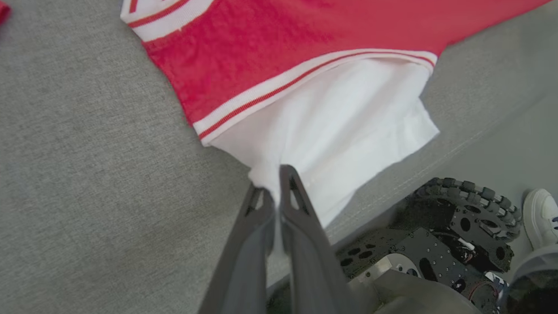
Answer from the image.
How far apart, point to point, are the spot at (62, 93) and the spot at (133, 296) in centimetres?
Answer: 12.8
If I'm looking through this camera, how far away is the spot at (13, 102) in centimetres?
Answer: 15.3
What's the z-distance of the spot at (471, 111) from the camera in centimetres?
Answer: 27.8
Please tell me the depth of the spot at (27, 162) as seen from the camera. In centimetres, please.
Answer: 15.2
